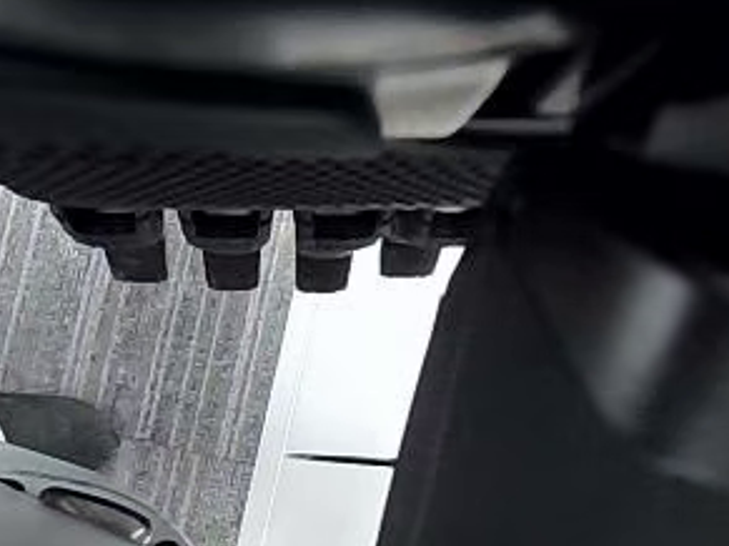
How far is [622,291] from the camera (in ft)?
0.163

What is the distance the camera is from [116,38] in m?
0.054

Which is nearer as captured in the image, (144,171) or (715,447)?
(715,447)

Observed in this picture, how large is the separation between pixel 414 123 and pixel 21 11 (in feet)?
0.098

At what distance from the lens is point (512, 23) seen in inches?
2.20

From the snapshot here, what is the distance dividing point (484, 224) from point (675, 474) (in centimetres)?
2.4

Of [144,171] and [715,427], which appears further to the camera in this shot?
[144,171]

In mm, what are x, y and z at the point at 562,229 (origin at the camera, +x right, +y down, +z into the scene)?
(13, -3, 54)

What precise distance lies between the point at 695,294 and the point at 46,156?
0.174 ft

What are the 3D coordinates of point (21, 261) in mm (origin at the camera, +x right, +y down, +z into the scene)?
(-277, -11, 586)

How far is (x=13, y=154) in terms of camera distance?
0.220 feet

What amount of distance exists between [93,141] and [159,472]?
1.884ft

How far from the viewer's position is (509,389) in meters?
0.055

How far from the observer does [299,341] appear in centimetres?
57.5

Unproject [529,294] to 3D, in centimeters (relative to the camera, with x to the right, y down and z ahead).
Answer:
(1.1, 0.2, 5.5)

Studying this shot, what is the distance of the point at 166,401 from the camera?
60.4cm

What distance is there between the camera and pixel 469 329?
0.060 metres

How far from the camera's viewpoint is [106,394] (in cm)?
58.9

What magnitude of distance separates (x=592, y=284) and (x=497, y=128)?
18 millimetres

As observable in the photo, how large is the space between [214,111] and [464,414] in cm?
3.0
